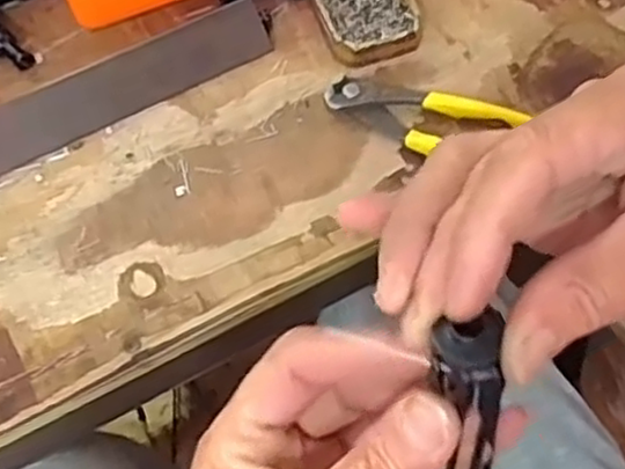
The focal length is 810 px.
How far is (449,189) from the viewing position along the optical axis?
0.225m

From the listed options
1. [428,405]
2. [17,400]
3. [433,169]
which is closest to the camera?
[428,405]

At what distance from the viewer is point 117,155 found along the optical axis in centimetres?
49.8

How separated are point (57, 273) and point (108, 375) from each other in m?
0.070

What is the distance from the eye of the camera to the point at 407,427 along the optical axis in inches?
8.45

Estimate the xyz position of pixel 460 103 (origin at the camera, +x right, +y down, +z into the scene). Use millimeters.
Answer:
(89, -79, 483)

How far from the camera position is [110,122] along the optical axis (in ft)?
1.682

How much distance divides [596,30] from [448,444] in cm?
38.7

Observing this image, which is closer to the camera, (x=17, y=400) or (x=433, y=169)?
(x=433, y=169)

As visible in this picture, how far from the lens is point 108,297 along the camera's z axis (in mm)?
447

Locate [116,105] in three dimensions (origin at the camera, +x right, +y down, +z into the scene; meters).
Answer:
(-0.125, -0.082, 0.513)

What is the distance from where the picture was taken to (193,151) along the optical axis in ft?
1.630

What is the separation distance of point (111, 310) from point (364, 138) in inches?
7.00

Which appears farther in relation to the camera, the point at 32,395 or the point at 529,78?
the point at 529,78

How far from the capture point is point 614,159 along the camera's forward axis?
0.703 ft

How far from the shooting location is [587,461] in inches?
18.23

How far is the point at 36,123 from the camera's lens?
50.7cm

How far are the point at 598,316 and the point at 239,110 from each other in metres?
0.344

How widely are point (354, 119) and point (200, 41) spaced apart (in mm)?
115

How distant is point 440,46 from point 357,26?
0.186 ft

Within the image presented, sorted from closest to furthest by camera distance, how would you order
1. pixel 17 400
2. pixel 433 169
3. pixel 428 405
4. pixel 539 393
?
pixel 428 405 < pixel 433 169 < pixel 17 400 < pixel 539 393

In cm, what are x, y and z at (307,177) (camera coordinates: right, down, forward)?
(-0.3, -3.4, 48.2)

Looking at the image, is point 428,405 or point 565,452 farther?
point 565,452
